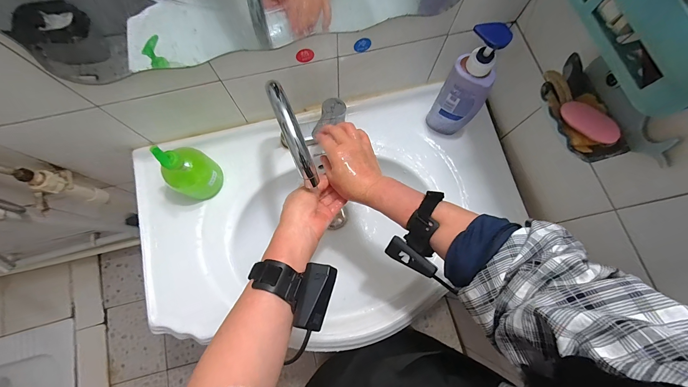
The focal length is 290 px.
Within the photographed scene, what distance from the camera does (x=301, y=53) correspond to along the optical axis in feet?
1.575

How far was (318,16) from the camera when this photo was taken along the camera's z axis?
0.556 meters

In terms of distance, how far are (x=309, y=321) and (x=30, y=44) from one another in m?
2.061

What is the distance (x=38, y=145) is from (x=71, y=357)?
3.620 ft

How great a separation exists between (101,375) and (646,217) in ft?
5.850

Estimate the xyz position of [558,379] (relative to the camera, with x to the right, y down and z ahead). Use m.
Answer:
(0.161, 0.140, 0.217)

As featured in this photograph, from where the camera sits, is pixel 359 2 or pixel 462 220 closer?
pixel 462 220

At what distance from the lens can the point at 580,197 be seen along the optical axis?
1.589ft

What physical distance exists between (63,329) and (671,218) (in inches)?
73.74

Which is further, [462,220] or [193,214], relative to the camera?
[193,214]

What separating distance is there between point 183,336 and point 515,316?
0.551 meters

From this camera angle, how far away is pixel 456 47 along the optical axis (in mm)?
575

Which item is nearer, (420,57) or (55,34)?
(420,57)

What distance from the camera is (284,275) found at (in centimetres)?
33.4

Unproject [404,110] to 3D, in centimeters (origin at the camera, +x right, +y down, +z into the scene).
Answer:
(13.5, -18.5, 64.8)

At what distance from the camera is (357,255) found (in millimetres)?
674

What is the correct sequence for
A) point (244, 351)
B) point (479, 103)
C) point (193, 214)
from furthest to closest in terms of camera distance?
point (193, 214), point (479, 103), point (244, 351)

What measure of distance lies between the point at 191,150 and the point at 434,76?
524 mm

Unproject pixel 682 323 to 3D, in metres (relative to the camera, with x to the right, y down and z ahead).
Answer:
(0.235, 0.091, 0.201)

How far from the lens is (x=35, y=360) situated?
46.66 inches

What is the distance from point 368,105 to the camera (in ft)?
2.082

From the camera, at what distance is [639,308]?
0.214m

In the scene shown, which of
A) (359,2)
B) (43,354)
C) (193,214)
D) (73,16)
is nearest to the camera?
(193,214)
